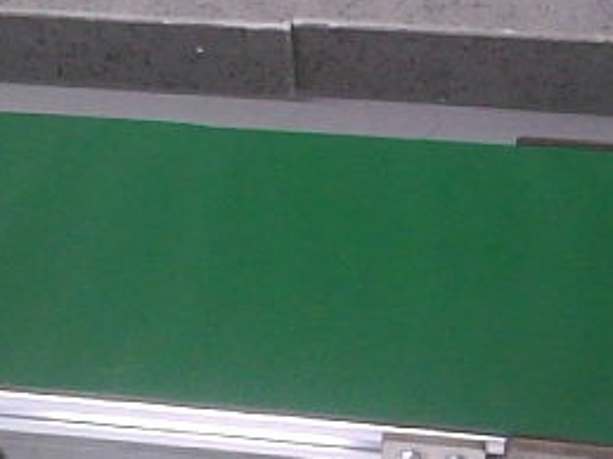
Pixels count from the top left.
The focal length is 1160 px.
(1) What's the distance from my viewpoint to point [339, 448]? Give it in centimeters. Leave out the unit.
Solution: 38.8
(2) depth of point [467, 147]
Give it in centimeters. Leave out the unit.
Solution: 47.9
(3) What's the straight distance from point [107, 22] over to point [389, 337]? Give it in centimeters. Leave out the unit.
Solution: 21.5
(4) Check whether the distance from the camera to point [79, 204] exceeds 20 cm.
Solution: Yes.
